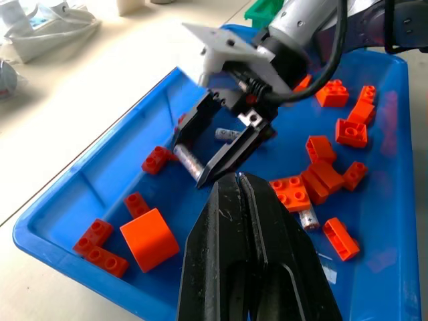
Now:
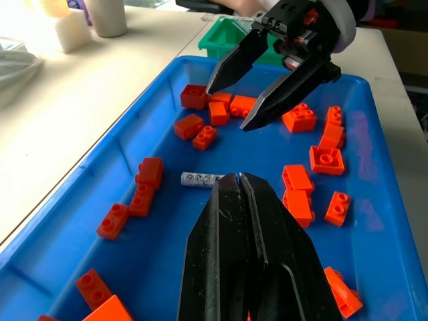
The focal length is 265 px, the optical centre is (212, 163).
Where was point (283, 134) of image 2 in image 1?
[314, 108]
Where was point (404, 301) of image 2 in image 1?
[393, 242]
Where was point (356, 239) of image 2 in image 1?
[365, 201]
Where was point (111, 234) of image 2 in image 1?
[153, 170]
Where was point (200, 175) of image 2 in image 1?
[233, 132]
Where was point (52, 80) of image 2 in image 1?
[108, 39]
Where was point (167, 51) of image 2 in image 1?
[216, 19]
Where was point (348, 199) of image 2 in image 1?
[365, 169]
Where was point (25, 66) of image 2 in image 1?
[86, 25]
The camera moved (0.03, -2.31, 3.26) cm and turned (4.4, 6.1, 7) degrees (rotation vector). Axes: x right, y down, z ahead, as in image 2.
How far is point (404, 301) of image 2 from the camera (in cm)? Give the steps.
In image 1: (393, 242)
Lens distortion: small
With the camera's turn undone = (393, 242) rotated by (-4.4, -6.1, -7) degrees = (367, 238)
Shift in y = 238 - 301 = -63 px
Pixels from centre = 238 - 163 = 75 px
Depth = (focal length * move down - pixels from centre * move ahead) / shift = (265 * (-2.31) - 75 * 3.26) / (-63) = (-612.15 - 244.5) / (-63) = -856.65 / (-63) = 13.6 cm
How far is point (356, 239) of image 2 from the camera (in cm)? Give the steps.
In image 1: (365, 201)
Lens distortion: small
With the camera's turn undone = (365, 201) rotated by (-4.4, -6.1, -7) degrees = (335, 203)
Shift in y = 203 - 239 = -36 px
Pixels from centre = 203 - 163 = 40 px
Depth = (focal length * move down - pixels from centre * move ahead) / shift = (265 * (-2.31) - 40 * 3.26) / (-36) = (-612.15 - 130.4) / (-36) = -742.55 / (-36) = 20.6 cm
